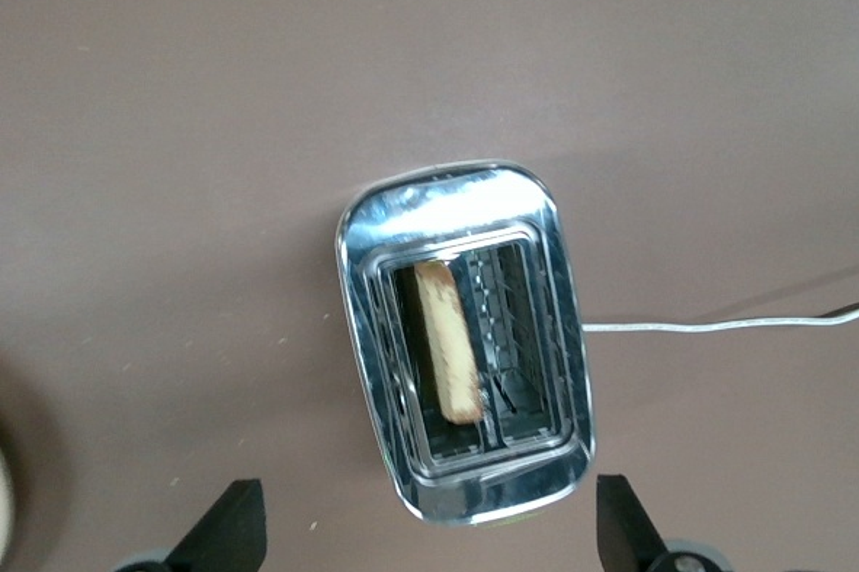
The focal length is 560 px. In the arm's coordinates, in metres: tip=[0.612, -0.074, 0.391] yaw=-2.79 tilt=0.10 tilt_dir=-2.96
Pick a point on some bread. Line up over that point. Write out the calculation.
Bread: at (446, 343)
Going straight down, the gripper lands at: (418, 326)
Gap right in the image: about 0.018 m
Gap up in the image: about -0.009 m
Image right, in the arm's axes = (cos(yaw), sin(yaw)) = (cos(-2.79), sin(-2.79)) = (-0.939, -0.344)
Image up, in the arm's axes = (-sin(yaw), cos(yaw)) = (0.344, -0.939)
Move = gap right * image right + gap up * image up = 0.018 * (-0.939, -0.344) + (-0.009) * (0.344, -0.939) = (-0.020, 0.002) m
Goal = tip + move = (0.612, -0.074) + (-0.020, 0.002) = (0.592, -0.072) m
Length of the move = sqrt((-0.020)^2 + 0.002^2) = 0.02010 m
Lined up already (within 0.02 m)? 0.02010 >= 0.02, so no
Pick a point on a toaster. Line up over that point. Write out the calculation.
Toaster: at (461, 208)
Going straight down, the gripper lands at: (418, 326)
Gap right in the image: about 0.029 m
Gap up in the image: about 0.080 m
Image right, in the arm's axes = (cos(yaw), sin(yaw)) = (cos(-2.79), sin(-2.79)) = (-0.939, -0.344)
Image up, in the arm's axes = (-sin(yaw), cos(yaw)) = (0.344, -0.939)
Move = gap right * image right + gap up * image up = 0.029 * (-0.939, -0.344) + 0.080 * (0.344, -0.939) = (0.000, -0.085) m
Goal = tip + move = (0.612, -0.074) + (0.000, -0.085) = (0.612, -0.159) m
Length of the move = sqrt(0.000^2 + (-0.085)^2) = 0.085 m
Lined up already (within 0.02 m)? 0.085 >= 0.02, so no
